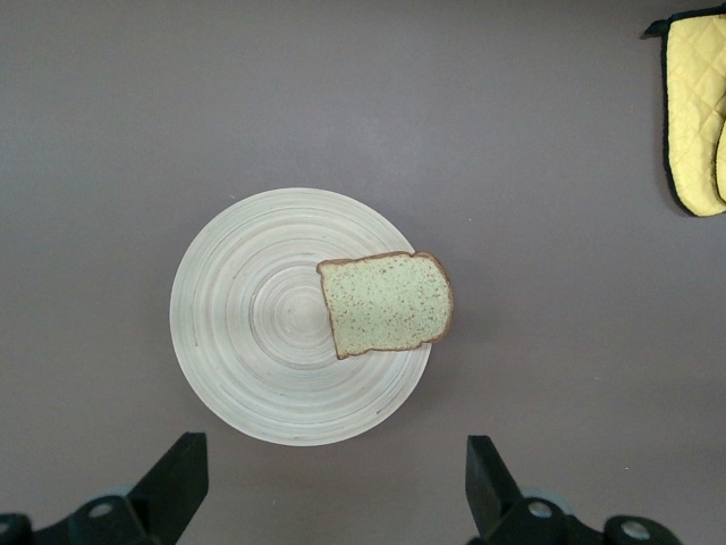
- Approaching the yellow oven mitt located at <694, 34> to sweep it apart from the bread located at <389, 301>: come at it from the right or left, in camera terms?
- Left
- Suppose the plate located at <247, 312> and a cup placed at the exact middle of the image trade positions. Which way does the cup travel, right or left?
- Left
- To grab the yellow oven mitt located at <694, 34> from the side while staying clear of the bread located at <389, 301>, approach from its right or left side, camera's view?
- Right
